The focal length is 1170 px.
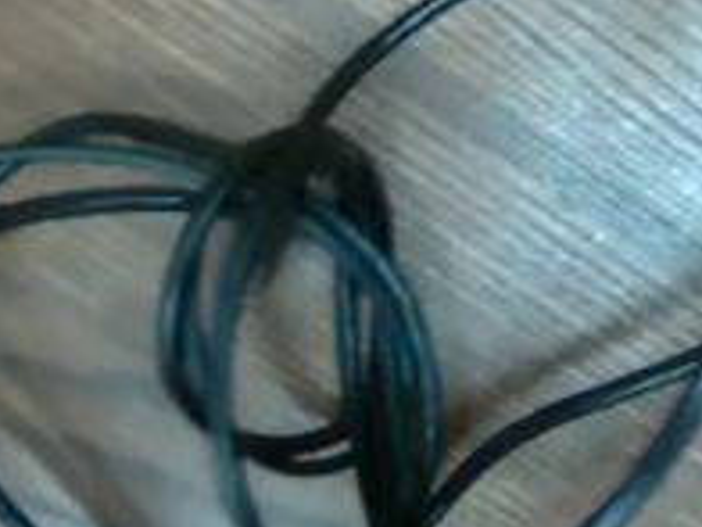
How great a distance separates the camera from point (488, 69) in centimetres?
26.2

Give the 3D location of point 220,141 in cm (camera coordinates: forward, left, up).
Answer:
(26.7, 2.8, 2.7)

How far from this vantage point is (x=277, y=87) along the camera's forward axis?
0.27 m

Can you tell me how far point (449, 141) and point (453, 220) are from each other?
0.059 ft

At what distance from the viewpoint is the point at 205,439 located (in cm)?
27.1

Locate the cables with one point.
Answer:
[291, 188]

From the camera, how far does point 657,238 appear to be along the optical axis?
0.26 metres

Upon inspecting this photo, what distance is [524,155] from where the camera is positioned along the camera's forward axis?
26.3 cm

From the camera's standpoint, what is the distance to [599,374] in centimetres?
26.5

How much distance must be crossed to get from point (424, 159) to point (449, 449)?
6.7 centimetres

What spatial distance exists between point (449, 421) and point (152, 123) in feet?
0.31

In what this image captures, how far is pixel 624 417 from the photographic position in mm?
265

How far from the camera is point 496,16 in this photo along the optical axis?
26.1 cm

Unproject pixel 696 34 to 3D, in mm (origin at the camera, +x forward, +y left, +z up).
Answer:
(258, -79, 52)

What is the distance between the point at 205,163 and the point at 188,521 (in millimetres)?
82
